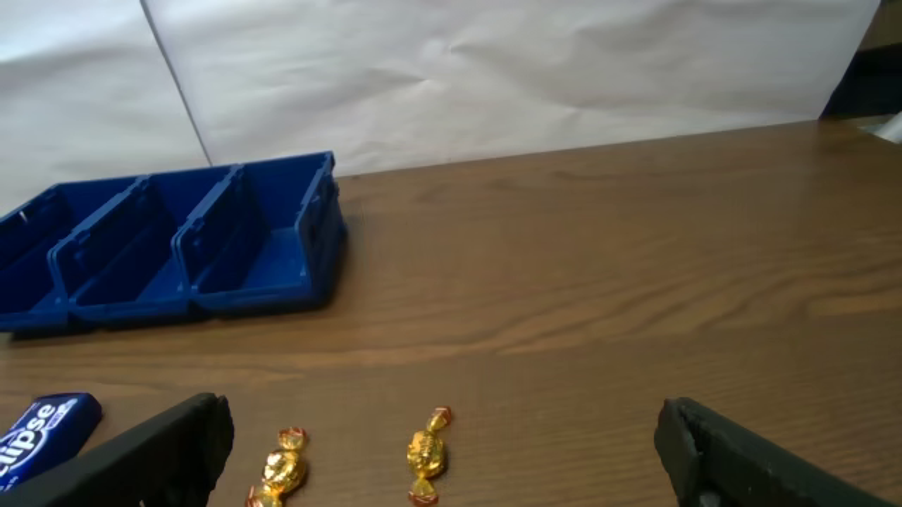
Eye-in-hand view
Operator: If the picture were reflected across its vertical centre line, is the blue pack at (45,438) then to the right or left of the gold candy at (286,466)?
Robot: right
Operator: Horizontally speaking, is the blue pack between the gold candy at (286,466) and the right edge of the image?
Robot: no
